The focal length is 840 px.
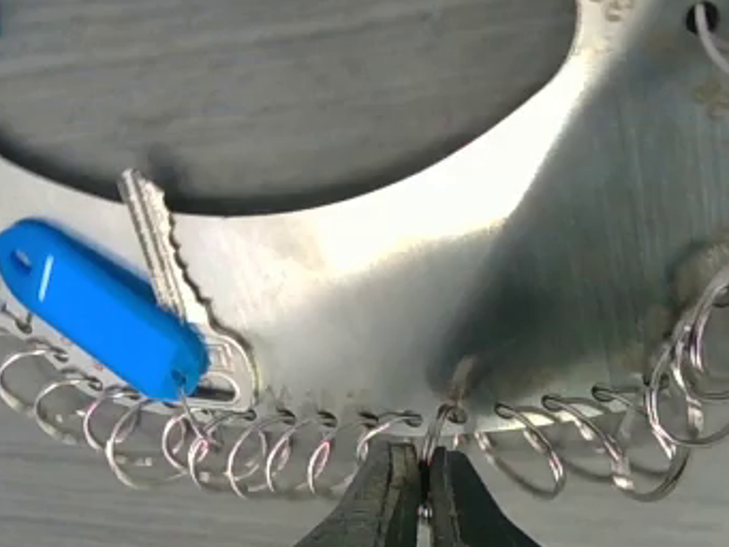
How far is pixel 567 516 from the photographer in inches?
6.62

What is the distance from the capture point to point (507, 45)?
0.12 m

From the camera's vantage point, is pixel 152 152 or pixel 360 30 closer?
pixel 360 30

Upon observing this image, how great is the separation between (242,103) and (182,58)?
1.2 cm

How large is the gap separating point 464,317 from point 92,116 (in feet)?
0.25

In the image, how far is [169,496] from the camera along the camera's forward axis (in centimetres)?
21.3

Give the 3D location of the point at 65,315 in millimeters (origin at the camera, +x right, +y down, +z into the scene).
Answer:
(-58, 8, 168)

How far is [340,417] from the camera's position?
169mm

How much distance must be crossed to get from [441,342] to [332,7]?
0.192ft

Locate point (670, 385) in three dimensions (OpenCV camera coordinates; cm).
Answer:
(5.2, 1.9, 13.8)

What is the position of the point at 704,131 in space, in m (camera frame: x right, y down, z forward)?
(0.047, -0.019, 0.114)

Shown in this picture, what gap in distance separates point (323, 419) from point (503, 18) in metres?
0.09

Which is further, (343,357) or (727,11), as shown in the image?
(343,357)

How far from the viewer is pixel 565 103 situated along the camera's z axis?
4.73 inches

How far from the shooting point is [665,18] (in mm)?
109

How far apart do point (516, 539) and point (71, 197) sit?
107 millimetres

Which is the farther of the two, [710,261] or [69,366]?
[69,366]

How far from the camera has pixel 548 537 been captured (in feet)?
0.57

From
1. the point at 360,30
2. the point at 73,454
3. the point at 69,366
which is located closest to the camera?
the point at 360,30

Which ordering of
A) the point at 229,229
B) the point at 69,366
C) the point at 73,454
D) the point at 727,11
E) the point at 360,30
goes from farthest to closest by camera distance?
the point at 73,454 > the point at 69,366 > the point at 229,229 > the point at 360,30 > the point at 727,11

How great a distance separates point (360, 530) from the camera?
3.84 inches

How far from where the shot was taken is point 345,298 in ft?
0.50

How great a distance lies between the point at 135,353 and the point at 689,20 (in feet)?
0.37
